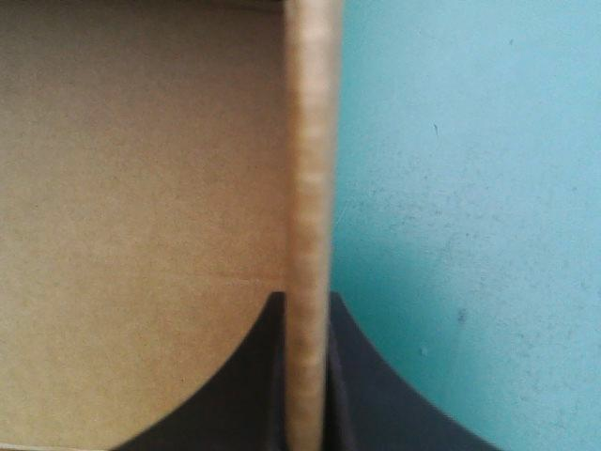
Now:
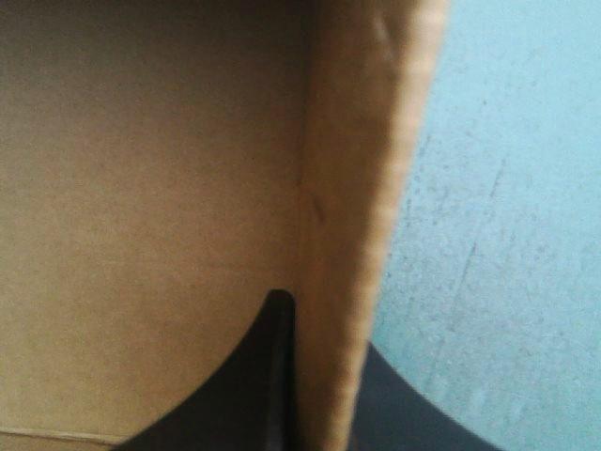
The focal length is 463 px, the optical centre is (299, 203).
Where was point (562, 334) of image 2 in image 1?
hidden
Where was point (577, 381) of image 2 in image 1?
hidden
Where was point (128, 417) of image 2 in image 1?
out of view
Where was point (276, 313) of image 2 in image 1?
on the gripper
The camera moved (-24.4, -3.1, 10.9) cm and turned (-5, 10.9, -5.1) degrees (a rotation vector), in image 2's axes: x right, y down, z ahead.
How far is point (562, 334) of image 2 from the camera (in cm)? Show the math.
Same point in image 1: hidden, so can't triangulate
Depth by eye: about 26.2 cm
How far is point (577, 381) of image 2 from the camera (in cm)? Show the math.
Same point in image 1: hidden, so can't triangulate
Depth by eye: about 25.7 cm
